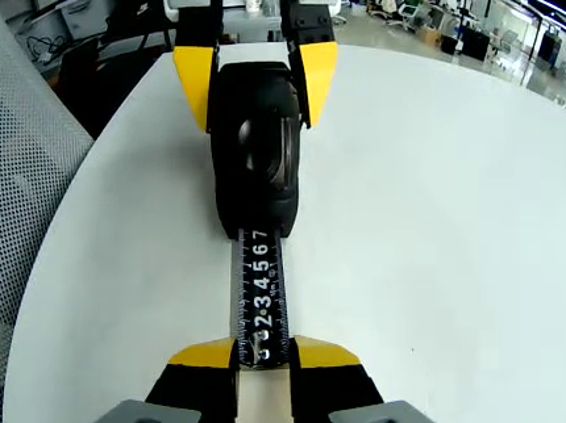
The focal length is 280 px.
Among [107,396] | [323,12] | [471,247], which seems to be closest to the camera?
[107,396]

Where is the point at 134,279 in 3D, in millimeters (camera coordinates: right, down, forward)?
(-85, 40, 142)

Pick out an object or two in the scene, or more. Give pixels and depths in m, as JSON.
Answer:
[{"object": "blade", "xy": [262, 297], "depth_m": 0.125}, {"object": "case", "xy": [257, 155], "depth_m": 0.131}]

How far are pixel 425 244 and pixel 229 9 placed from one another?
116.4cm

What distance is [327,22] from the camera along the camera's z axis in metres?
0.124

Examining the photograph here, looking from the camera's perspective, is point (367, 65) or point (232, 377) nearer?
point (232, 377)

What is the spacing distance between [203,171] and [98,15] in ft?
4.168

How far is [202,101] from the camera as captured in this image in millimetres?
135

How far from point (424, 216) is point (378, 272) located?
2.46 inches

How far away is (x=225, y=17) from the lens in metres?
0.822

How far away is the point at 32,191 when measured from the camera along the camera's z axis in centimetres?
16.8

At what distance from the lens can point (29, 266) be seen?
0.507 ft

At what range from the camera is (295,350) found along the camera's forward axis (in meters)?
0.096

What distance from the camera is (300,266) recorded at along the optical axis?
0.506 ft

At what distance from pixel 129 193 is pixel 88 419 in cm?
15.9

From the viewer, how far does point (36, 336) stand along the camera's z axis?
107mm

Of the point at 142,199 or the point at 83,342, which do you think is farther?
the point at 142,199

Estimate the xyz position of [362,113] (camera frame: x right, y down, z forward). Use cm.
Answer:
(8.3, -10.0, 26.7)
